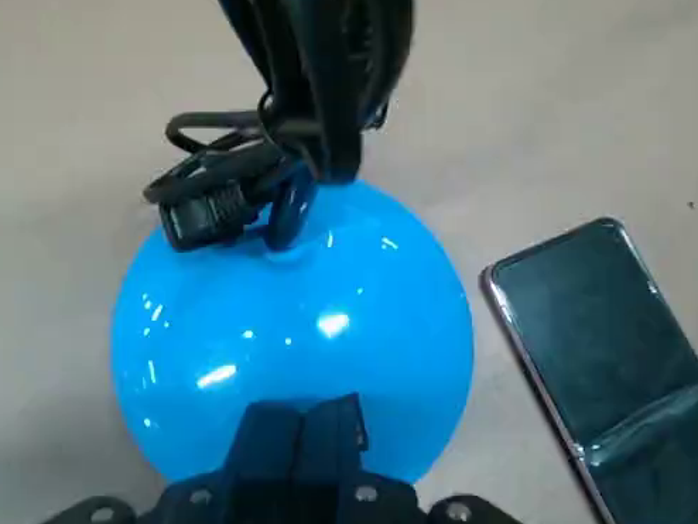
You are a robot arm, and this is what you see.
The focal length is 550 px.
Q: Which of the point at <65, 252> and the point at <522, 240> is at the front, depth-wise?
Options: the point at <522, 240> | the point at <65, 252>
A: the point at <65, 252>
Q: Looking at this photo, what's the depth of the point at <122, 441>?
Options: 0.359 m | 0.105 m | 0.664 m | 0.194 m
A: 0.194 m
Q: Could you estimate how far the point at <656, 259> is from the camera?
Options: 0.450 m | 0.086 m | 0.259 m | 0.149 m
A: 0.259 m
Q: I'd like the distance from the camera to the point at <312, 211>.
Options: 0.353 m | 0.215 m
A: 0.215 m
